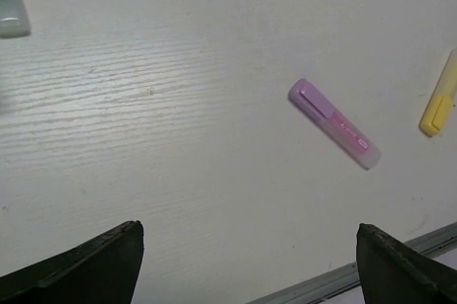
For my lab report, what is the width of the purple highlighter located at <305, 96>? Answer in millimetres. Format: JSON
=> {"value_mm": 23}
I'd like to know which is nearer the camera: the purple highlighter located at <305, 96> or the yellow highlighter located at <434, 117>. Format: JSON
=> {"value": "purple highlighter"}
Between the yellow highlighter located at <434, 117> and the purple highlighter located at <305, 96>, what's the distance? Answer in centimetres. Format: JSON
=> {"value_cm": 16.7}
